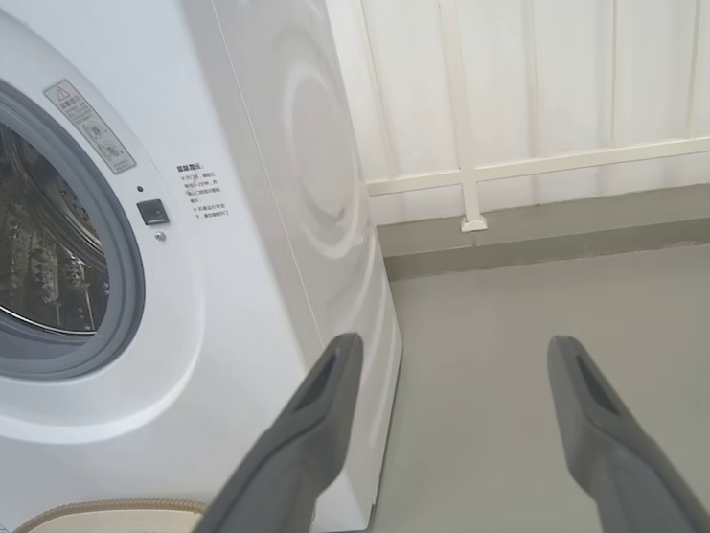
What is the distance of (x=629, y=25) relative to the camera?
1.082 m

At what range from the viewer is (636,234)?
3.658ft

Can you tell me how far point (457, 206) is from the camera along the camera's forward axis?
141.0 cm

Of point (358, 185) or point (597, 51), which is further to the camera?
point (597, 51)

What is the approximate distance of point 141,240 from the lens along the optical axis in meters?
0.480

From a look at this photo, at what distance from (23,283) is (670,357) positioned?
3.575 feet

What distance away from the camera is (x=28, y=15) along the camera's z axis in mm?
392

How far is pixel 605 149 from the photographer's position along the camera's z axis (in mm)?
1187

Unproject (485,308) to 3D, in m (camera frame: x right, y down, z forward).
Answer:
(0.299, 0.096, 1.065)

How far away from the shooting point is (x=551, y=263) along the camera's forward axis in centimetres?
118.3

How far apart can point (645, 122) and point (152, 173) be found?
120.4 centimetres

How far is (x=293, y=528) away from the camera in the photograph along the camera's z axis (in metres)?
0.069

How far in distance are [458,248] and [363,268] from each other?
0.556 meters

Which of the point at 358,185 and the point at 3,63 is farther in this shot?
the point at 358,185

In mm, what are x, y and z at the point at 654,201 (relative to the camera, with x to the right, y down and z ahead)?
(836, -189, 1222)

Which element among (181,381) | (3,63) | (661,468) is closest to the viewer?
(661,468)

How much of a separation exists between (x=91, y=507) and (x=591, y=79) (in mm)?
1325

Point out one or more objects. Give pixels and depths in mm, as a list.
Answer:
- white railing [623, 152]: 1168 mm
